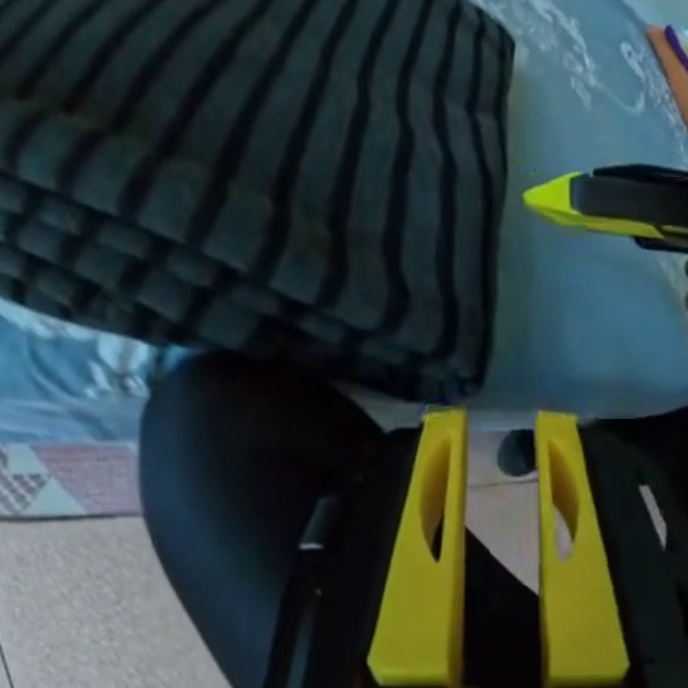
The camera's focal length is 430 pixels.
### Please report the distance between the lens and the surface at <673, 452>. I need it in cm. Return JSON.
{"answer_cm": 50.7}

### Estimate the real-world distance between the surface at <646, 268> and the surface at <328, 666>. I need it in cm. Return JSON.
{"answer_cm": 59.5}

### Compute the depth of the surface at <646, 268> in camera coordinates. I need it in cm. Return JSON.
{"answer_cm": 46.9}

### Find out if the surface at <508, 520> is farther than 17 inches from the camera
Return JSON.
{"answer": true}

